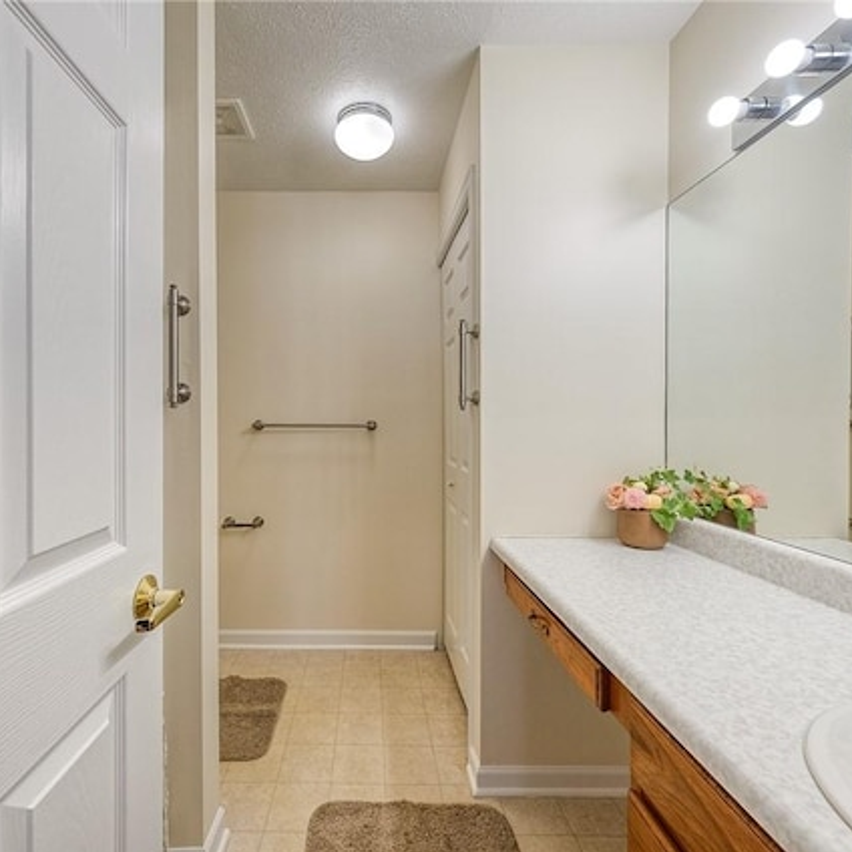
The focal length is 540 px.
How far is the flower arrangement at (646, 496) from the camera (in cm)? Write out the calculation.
Edges: (614, 483), (695, 517)
Real size: about 24.9 cm
Size in the image = sqrt((695 - 614)^2 + (517 - 483)^2) = 88 px
Depth = focal length * real size / size in the image = 540 * 24.9 / 88 = 152.8 cm
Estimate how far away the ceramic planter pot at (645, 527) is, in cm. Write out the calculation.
Edges: (616, 532), (668, 533)
Real size: about 14.7 cm
Size in the image = sqrt((668 - 616)^2 + (533 - 532)^2) = 52 px
Depth = focal length * real size / size in the image = 540 * 14.7 / 52 = 152.7 cm
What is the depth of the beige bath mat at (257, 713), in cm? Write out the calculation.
Edges: (251, 677), (251, 761)
Real size: about 33.0 cm
Size in the image = 761 - 677 = 84 px
Depth = focal length * real size / size in the image = 540 * 33.0 / 84 = 212.1 cm
